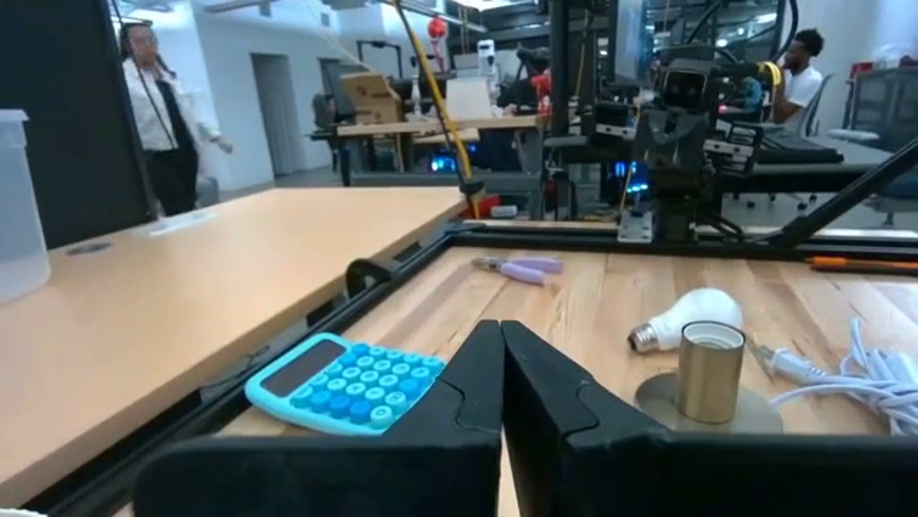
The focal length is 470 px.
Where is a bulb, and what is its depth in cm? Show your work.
Location: (706, 303)
Edges: (628, 335), (737, 304)
Span in pixels = √((737 - 628)² + (335 - 304)²) = 113 px
True span ≈ 10.3 cm
Distance from the camera = focal length × true span / span in pixels = 470 × 10.3 / 113 = 42.8 cm
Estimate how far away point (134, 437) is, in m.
0.401
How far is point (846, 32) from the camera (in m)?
4.148
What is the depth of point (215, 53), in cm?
571.2
